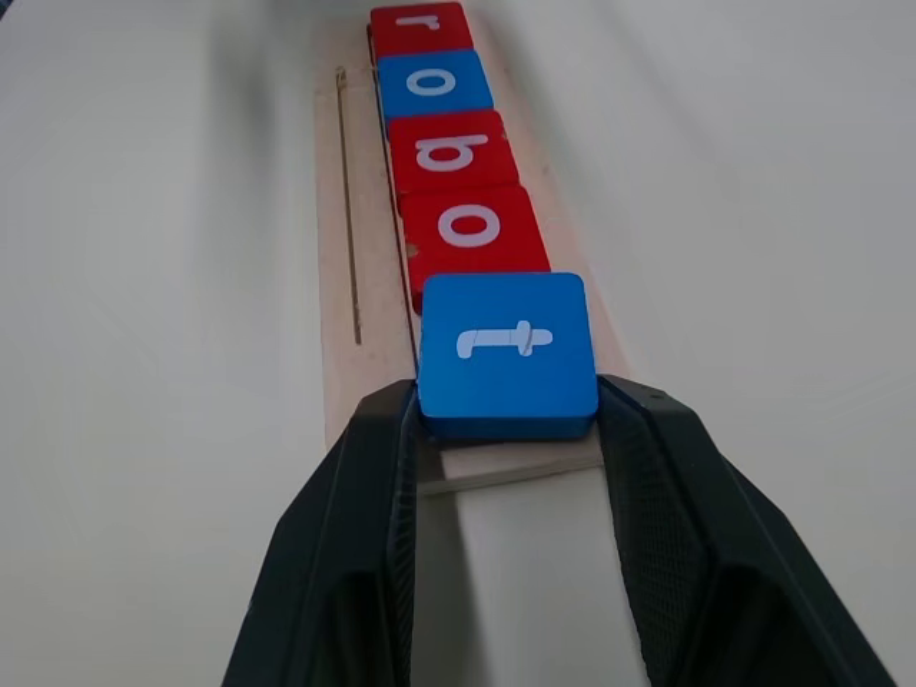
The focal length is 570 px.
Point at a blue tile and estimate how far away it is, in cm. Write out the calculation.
Position in the image: (507, 358)
Endpoints: (421, 356), (593, 356)
Apparent size = 593 − 421 = 172 px
Real size ≈ 2.9 cm
Distance from the camera = focal length × real size / apparent size = 570 × 2.9 / 172 = 9.6 cm
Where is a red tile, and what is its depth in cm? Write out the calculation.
Position in the image: (468, 229)
Endpoints: (408, 256), (533, 216)
Apparent size = √((533 − 408)² + (256 − 216)²) = 131 px
Real size ≈ 3.0 cm
Distance from the camera = focal length × real size / apparent size = 570 × 3.0 / 131 = 13.1 cm
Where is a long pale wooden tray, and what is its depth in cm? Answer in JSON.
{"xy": [369, 328], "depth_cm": 12.4}
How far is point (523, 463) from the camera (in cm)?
10.3
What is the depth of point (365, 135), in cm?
16.2
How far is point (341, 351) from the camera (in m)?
0.121
